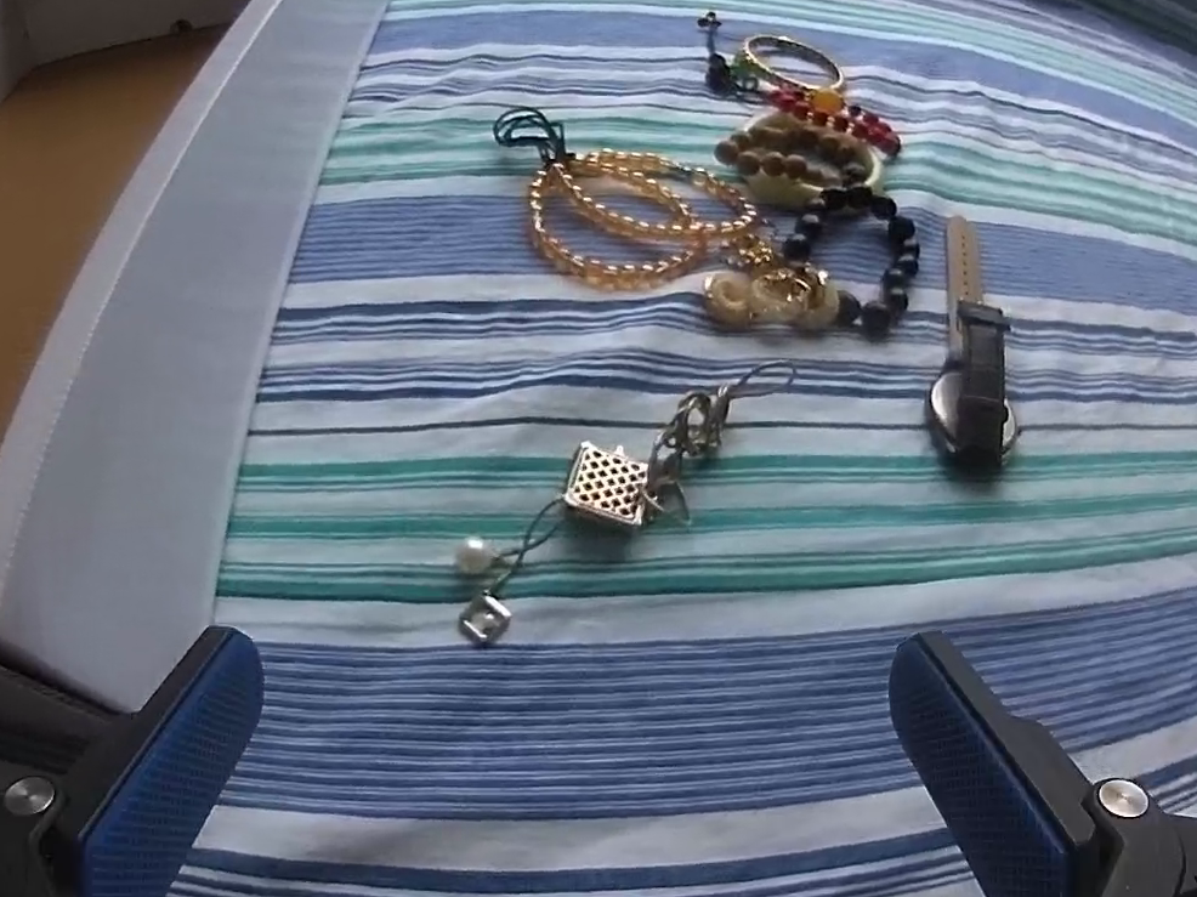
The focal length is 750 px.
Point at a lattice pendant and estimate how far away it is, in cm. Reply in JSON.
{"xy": [608, 482], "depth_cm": 23.3}
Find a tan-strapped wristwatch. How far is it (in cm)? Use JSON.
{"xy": [973, 423], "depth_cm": 24.3}
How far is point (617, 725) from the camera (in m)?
0.20
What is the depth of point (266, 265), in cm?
26.6
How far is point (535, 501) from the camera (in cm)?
23.8
